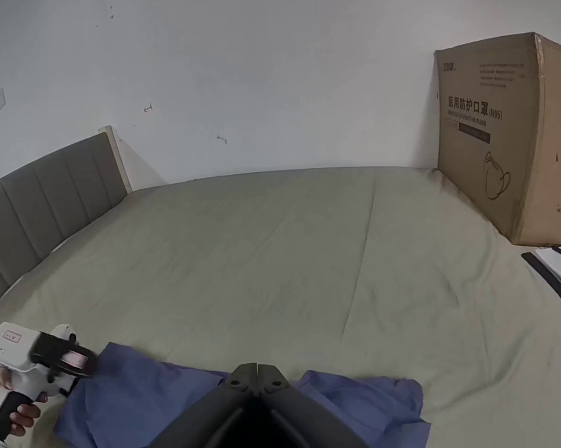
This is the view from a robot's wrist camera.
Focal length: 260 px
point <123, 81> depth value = 100.6 centimetres
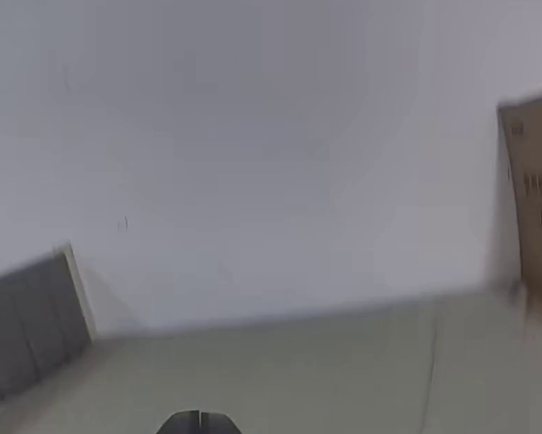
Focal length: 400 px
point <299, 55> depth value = 111.5 centimetres
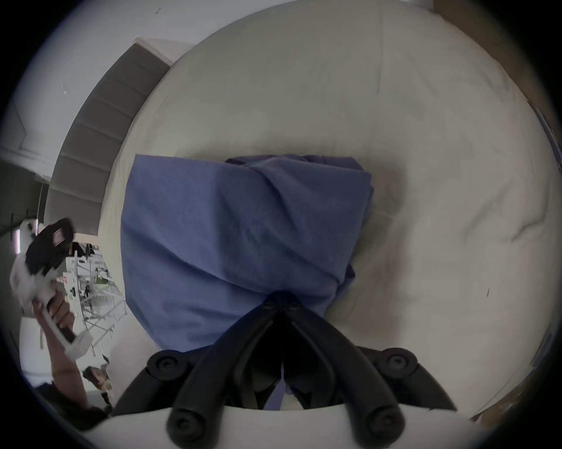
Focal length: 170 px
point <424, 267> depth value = 13.5 centimetres
